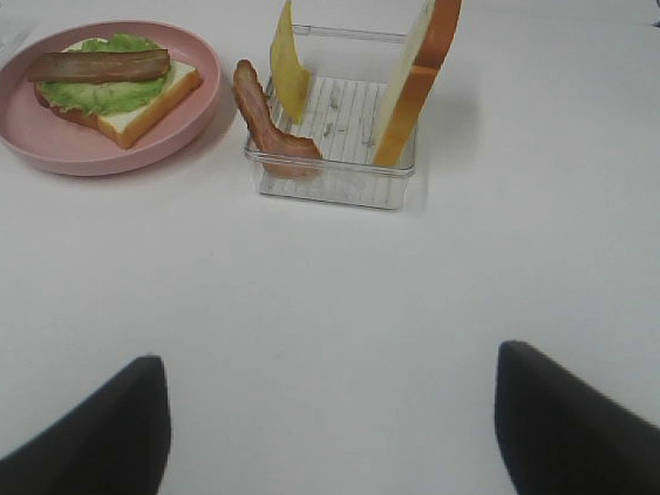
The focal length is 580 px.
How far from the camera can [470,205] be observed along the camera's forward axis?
0.482 metres

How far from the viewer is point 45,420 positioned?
0.361 metres

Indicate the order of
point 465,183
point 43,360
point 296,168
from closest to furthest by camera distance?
point 43,360 → point 296,168 → point 465,183

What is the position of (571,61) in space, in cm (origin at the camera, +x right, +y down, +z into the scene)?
(25.1, -19.4, 61.4)

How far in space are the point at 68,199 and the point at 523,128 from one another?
40.4 cm

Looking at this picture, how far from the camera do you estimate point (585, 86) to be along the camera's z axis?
58.7 cm

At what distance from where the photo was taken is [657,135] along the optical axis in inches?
21.36

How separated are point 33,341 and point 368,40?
0.386m

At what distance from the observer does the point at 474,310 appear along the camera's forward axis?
41.8 cm

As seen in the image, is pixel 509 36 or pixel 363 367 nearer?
pixel 363 367

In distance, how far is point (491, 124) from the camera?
0.548 meters

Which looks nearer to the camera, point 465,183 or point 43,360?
point 43,360

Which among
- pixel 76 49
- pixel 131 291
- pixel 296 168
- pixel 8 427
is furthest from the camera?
pixel 76 49

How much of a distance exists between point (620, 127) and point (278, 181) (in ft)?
1.069

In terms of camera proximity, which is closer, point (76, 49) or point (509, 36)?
point (76, 49)

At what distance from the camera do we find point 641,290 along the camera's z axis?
1.419 ft

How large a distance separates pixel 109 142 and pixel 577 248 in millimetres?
398

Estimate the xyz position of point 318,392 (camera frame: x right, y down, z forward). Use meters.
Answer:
(-0.008, 0.092, 0.376)

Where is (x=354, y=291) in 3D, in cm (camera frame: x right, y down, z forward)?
(1.8, 3.2, 42.6)

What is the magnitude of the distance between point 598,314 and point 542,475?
352mm

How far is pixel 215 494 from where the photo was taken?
33.7 centimetres

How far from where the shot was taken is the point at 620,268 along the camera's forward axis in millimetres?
445

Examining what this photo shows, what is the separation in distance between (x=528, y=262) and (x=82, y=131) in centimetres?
39.4
